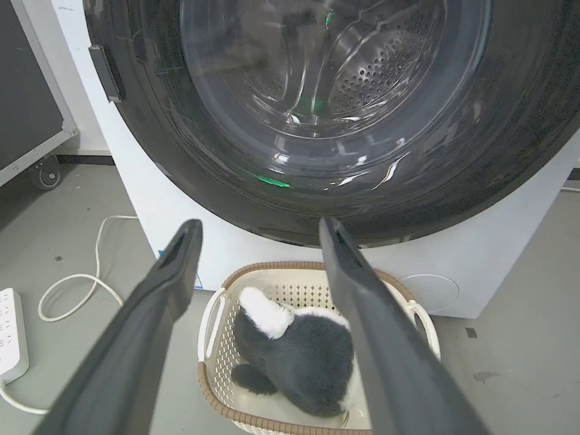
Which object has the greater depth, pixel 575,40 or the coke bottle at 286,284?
This photo doesn't show any coke bottle.
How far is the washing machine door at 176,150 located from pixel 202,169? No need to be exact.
I'd say 4 centimetres.
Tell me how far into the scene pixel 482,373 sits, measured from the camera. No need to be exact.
Depth: 50 centimetres.
